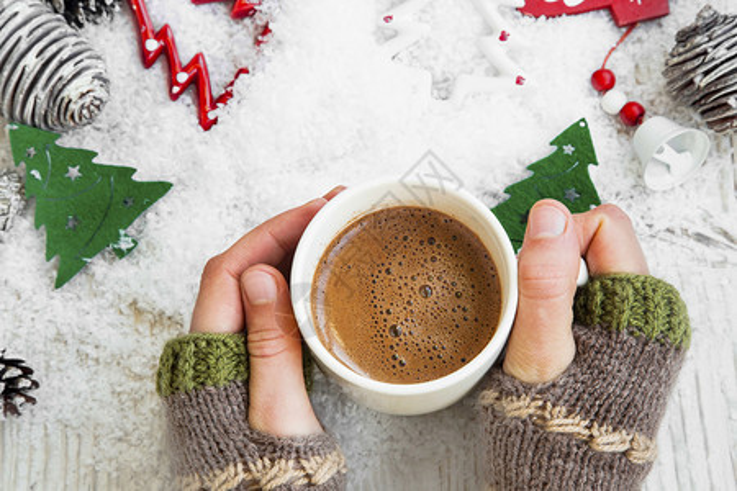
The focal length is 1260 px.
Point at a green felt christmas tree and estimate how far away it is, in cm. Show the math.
Pixel: (79, 198)
Edge pixels: (9, 125), (130, 251)
Size in pixels = sqrt((130 - 9)^2 + (251 - 125)^2) = 175 px
Real size: about 8.2 cm
Distance from the camera = focal length * real size / size in pixels = 1260 * 8.2 / 175 = 59.0 cm
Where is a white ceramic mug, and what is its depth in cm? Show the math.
Pixel: (372, 203)
Edge pixels: (387, 180), (420, 413)
Size in pixels = sqrt((420 - 387)^2 + (413 - 180)^2) = 235 px
Real size: about 9.2 cm
Distance from the camera = focal length * real size / size in pixels = 1260 * 9.2 / 235 = 49.3 cm
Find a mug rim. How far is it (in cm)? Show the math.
Pixel: (308, 279)
Edge pixels: (292, 269), (515, 313)
Size in pixels = sqrt((515 - 292)^2 + (313 - 269)^2) = 227 px
Real size: about 8.8 cm
Distance from the camera = focal length * real size / size in pixels = 1260 * 8.8 / 227 = 48.8 cm
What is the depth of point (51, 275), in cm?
59.1
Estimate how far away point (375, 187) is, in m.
0.500
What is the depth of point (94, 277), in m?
0.589
